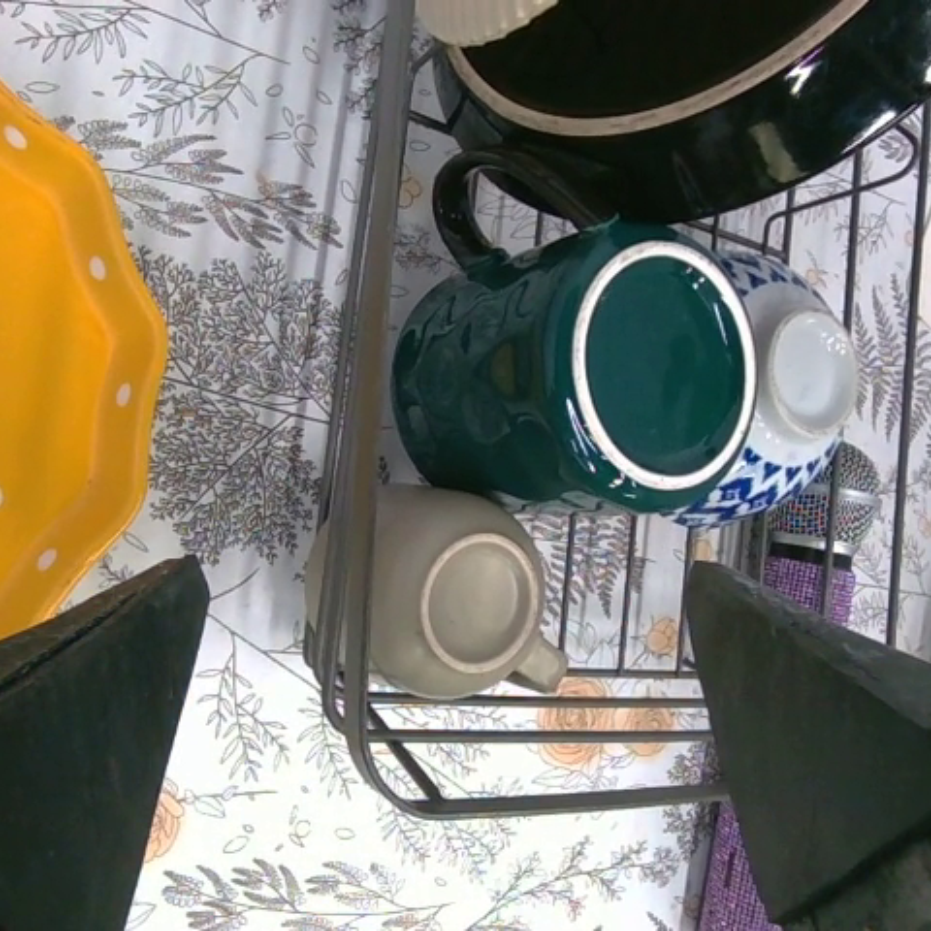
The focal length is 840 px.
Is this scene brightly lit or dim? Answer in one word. Bright
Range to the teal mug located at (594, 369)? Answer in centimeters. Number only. 22.0
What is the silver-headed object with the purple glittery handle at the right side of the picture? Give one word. Microphone
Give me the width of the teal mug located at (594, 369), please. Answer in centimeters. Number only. 11.0
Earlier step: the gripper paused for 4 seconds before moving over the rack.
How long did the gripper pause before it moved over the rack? 4 seconds
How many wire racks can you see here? There is one wire rack.
